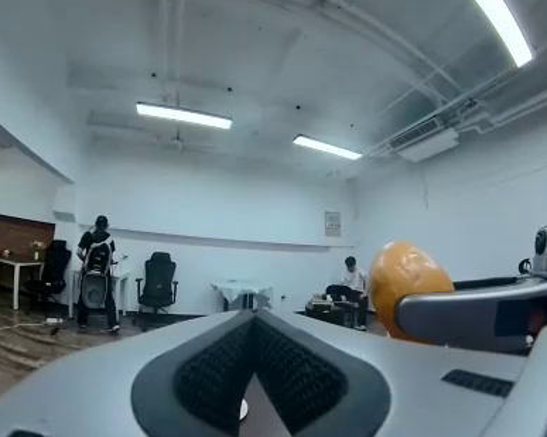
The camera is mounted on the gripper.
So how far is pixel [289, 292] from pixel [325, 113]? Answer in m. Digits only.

3.47

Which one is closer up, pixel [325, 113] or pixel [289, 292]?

pixel [325, 113]

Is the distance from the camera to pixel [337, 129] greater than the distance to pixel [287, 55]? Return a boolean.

True

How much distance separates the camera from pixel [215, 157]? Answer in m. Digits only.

4.07

